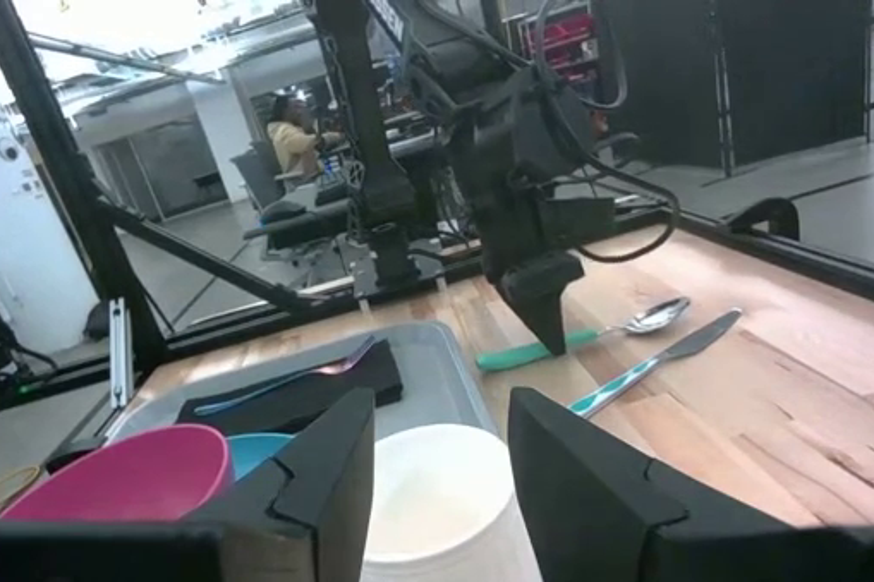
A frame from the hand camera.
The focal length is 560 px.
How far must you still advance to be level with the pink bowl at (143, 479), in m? ~0.208 metres
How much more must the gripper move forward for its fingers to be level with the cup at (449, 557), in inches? ~2.8 inches
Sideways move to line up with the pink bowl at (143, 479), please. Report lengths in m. Left 0.172 metres
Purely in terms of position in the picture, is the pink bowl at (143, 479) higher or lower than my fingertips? Lower
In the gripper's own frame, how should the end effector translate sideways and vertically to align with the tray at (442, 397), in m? Right 0.038 metres, down 0.187 metres
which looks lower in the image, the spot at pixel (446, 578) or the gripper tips The spot at pixel (446, 578)
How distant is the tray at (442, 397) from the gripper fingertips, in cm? ~38.7 centimetres
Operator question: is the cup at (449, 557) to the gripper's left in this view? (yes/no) No
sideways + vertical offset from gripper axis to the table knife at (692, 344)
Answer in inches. Right 9.5 inches, down 5.1 inches
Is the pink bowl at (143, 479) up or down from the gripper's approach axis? Down
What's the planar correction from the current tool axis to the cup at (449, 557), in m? Right 0.013 metres, down 0.107 metres
